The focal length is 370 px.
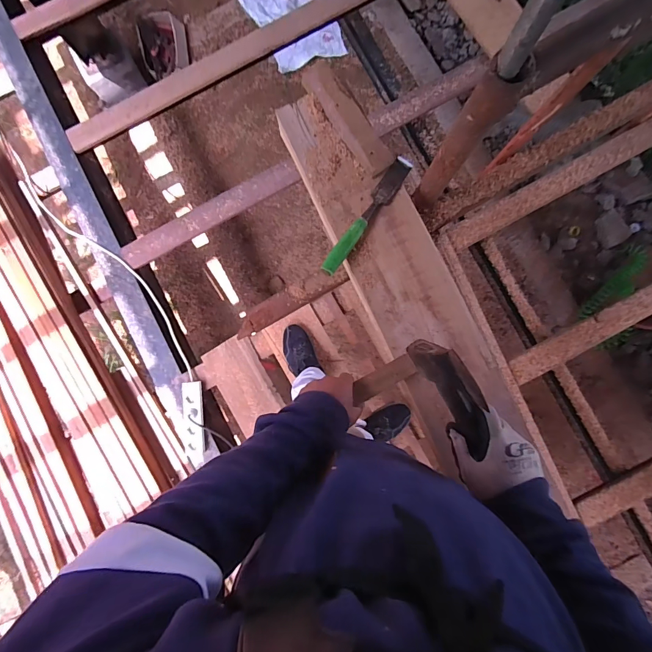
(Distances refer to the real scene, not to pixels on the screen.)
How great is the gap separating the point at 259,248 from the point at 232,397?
1352 mm

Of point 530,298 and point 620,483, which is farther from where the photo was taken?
point 530,298

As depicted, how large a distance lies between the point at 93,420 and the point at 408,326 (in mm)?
1248

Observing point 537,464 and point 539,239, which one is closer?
point 537,464

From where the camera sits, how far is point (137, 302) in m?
1.384

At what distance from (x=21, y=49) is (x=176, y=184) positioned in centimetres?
100.6

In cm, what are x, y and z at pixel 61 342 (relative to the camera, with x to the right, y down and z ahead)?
(-97.4, 6.0, 137.7)

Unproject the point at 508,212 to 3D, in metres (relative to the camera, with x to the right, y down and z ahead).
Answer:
(0.666, -0.414, 1.364)

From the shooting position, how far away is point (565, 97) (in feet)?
1.786

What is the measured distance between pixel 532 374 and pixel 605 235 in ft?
5.060

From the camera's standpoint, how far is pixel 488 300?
2.400 m

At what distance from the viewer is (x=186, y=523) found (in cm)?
32.2

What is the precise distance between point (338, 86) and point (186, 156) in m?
2.249

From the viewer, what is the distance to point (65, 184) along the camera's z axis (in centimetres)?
145.0

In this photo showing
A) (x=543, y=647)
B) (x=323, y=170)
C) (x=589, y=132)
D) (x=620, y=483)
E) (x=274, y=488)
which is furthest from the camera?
(x=620, y=483)

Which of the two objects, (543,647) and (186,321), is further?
(186,321)

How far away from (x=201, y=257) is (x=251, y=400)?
4.629 feet

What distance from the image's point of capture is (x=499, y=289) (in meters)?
1.489

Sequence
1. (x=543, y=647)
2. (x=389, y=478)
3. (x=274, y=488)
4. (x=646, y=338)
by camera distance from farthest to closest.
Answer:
(x=646, y=338) > (x=274, y=488) > (x=389, y=478) > (x=543, y=647)

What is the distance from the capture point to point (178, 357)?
4.429ft

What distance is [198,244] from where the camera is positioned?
7.839 feet

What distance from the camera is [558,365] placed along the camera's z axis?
1.348 meters

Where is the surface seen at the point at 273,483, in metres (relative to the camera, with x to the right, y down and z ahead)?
(-0.056, 0.170, 0.403)
